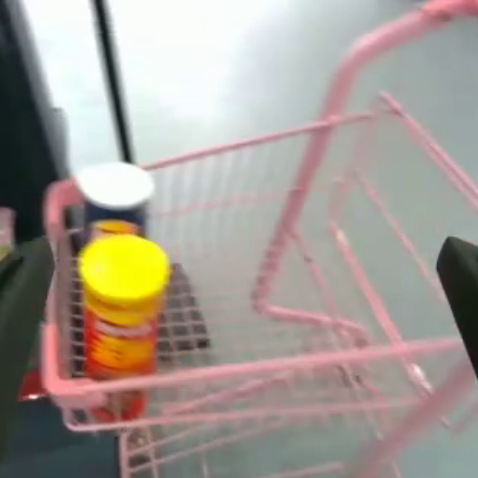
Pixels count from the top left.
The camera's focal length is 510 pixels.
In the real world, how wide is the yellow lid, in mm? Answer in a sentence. From the image, the width of the yellow lid is estimated at 69 millimeters.
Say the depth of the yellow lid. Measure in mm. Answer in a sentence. From the lens, the yellow lid is about 400 millimeters away.
